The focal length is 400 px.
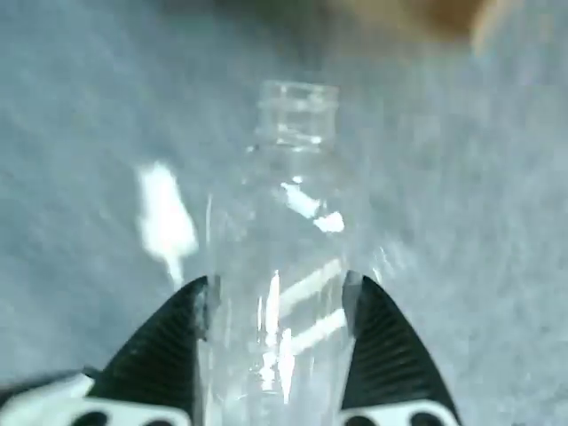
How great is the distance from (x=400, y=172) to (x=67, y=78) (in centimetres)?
15.5

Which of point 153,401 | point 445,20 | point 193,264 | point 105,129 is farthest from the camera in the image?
point 193,264

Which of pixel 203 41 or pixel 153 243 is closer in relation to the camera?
pixel 203 41

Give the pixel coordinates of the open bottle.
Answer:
[293, 222]

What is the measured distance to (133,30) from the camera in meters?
0.170

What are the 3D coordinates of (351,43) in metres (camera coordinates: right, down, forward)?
(0.025, -0.073, 0.173)

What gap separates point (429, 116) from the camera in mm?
183

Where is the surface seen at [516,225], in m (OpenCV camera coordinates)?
(0.112, 0.006, 0.201)

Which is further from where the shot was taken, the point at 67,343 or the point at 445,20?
the point at 67,343

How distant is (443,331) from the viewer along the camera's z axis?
22.1 centimetres

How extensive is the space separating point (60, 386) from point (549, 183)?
0.280m

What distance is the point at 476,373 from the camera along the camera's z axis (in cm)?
23.1

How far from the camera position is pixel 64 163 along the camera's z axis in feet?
0.611

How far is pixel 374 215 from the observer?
7.78 inches

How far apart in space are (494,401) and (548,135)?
15.7 centimetres

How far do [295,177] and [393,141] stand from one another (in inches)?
1.98

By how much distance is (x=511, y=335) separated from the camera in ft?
0.731

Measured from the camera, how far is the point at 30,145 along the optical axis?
7.21 inches
